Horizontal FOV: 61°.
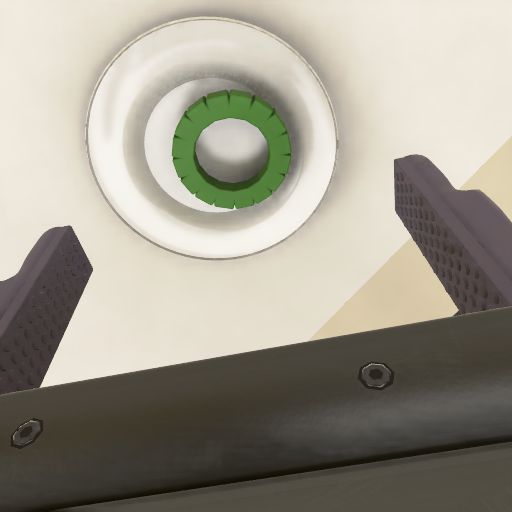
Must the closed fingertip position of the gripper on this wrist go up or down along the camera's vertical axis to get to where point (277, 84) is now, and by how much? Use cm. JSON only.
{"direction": "up", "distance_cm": 6.3}

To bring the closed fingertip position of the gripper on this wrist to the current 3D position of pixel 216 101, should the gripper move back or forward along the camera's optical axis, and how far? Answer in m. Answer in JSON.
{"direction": "forward", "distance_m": 0.032}

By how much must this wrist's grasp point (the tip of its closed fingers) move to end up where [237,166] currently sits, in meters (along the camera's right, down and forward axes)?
(-0.002, -0.032, 0.070)

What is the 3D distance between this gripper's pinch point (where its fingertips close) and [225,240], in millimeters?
86

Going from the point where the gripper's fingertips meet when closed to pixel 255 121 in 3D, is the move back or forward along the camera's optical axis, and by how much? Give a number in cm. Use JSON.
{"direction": "forward", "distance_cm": 3.7}

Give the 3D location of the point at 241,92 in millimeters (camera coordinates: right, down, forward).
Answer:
(-6, -71, 188)

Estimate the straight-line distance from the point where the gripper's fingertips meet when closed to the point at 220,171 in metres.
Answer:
0.078

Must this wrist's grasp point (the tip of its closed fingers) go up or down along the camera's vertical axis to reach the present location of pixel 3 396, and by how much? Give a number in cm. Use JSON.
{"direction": "down", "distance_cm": 3.6}

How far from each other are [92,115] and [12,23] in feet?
0.159

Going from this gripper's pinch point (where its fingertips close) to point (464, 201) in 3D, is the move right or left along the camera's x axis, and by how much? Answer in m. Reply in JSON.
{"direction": "right", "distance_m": 0.061}

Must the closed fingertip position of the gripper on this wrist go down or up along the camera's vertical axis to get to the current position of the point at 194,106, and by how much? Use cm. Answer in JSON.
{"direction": "up", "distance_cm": 5.0}

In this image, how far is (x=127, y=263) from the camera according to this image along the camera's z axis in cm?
25.9

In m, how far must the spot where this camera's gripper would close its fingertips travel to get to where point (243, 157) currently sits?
0.077

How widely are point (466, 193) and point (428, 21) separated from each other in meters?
0.119

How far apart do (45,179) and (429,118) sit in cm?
19.9

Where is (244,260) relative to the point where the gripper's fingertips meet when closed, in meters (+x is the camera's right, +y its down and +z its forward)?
(0.001, 0.016, 0.110)

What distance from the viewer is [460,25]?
194mm

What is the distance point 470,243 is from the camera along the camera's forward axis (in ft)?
0.324

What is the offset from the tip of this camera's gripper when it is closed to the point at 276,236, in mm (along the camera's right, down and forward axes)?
(19, 3, 85)

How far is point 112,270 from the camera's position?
0.262 metres
